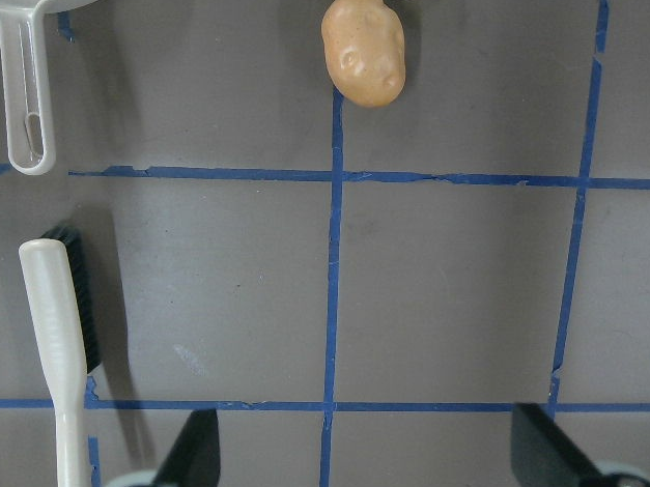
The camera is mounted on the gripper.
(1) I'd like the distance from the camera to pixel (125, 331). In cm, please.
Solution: 48
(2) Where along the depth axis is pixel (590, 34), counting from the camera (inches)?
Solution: 17
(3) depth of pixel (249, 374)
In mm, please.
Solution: 492
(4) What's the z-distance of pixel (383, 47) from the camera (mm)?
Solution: 380
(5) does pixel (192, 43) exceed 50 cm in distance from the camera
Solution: No.
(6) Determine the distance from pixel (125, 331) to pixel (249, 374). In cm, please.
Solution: 13
